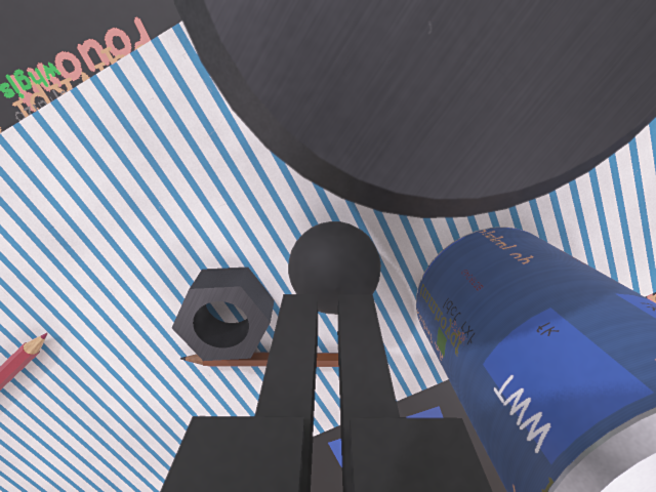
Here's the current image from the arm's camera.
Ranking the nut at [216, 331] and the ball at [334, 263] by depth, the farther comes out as the nut.
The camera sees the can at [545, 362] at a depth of 4 inches.
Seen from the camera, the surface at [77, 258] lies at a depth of 6 inches.
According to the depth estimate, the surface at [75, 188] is 6 inches from the camera.
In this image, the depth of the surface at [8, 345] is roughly 7 inches.
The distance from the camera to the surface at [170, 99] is 6 inches.
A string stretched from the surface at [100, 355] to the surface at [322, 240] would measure 6 inches.
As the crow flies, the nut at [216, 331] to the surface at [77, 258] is 3 inches.
